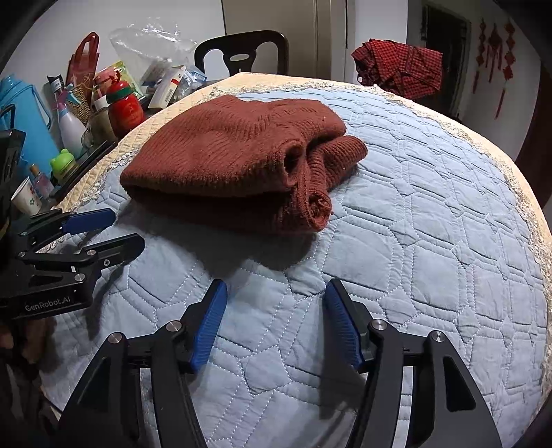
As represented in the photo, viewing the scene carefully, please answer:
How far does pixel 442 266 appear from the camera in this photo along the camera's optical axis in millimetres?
120

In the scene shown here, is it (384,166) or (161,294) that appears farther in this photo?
(384,166)

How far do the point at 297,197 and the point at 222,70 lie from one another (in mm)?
936

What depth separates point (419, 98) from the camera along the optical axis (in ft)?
2.28

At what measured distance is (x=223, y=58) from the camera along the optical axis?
63.7 centimetres

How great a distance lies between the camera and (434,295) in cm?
10.8

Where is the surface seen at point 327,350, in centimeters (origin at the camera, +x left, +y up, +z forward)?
(-2.8, -6.3, 9.7)

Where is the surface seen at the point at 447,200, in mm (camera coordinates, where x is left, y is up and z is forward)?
(-175, 31, 161)

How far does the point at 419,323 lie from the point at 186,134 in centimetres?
23.1

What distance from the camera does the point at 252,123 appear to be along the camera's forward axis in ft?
0.53

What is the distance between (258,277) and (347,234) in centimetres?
6.8

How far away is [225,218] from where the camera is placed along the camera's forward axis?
137mm

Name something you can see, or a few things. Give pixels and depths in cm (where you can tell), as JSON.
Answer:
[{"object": "garment", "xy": [235, 162], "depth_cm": 11.7}, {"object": "blue jug", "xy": [24, 124]}]

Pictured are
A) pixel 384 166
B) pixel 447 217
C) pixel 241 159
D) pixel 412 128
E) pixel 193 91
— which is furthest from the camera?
pixel 193 91

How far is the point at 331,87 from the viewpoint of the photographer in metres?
0.38

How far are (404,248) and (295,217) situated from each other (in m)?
0.09

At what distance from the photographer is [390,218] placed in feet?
0.49

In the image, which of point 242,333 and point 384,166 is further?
point 384,166
